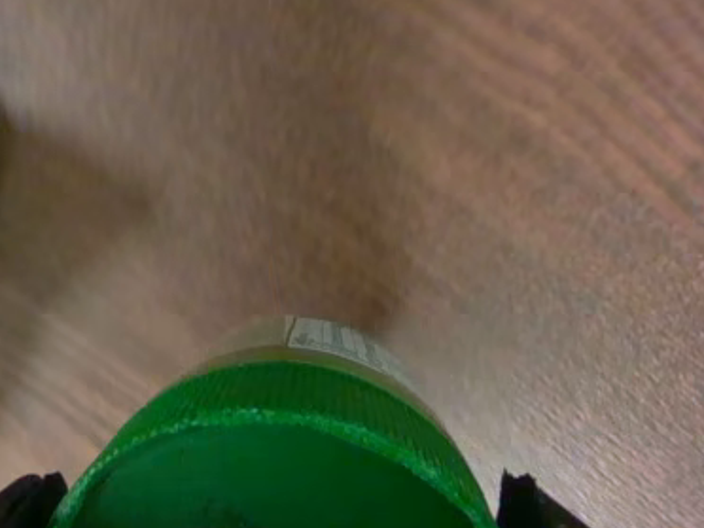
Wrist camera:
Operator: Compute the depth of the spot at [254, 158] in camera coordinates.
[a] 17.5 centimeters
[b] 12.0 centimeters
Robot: a
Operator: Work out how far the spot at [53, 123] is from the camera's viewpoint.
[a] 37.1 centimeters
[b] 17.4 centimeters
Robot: b
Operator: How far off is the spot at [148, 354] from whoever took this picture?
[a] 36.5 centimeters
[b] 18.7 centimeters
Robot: b
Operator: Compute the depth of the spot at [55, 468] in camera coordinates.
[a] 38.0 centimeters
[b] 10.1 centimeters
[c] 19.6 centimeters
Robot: c
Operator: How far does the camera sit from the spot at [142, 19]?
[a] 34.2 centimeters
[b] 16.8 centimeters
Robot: b
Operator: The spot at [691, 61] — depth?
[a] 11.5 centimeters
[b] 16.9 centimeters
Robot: b
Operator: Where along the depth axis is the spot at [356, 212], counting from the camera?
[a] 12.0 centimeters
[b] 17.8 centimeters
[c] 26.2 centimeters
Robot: b
